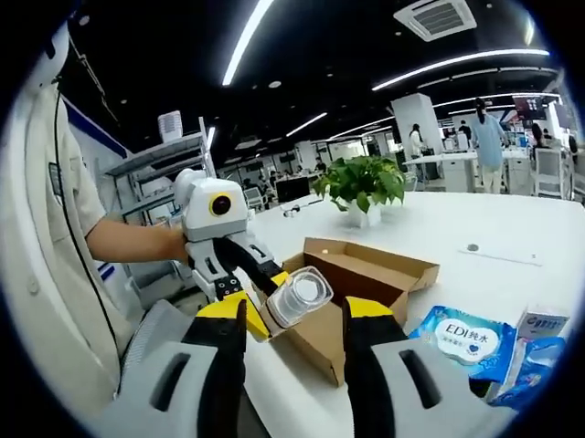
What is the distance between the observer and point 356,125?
17.630ft

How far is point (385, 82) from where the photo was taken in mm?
3131

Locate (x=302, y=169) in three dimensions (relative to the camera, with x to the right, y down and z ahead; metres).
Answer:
(0.246, -1.374, 5.606)

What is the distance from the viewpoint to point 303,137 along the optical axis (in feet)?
18.480

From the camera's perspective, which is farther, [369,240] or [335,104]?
[335,104]

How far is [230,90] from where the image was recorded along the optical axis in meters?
2.643

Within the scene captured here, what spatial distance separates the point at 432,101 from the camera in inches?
164.87

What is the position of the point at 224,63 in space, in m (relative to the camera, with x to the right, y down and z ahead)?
(-0.919, -2.020, 1.835)

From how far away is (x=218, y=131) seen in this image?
4264mm

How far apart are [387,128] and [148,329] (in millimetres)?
6702

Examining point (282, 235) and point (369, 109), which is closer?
point (282, 235)

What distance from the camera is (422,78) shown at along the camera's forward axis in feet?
10.025

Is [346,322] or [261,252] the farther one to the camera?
[261,252]

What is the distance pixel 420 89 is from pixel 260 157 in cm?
541.2

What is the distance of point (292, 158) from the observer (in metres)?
5.787

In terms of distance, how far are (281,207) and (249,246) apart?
4.968 feet

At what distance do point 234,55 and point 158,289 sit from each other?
2664mm

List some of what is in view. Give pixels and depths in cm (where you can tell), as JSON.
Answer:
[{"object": "small white carton", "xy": [541, 323]}, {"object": "white table", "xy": [475, 233]}, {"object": "bottle", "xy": [299, 297], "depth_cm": 10.9}]
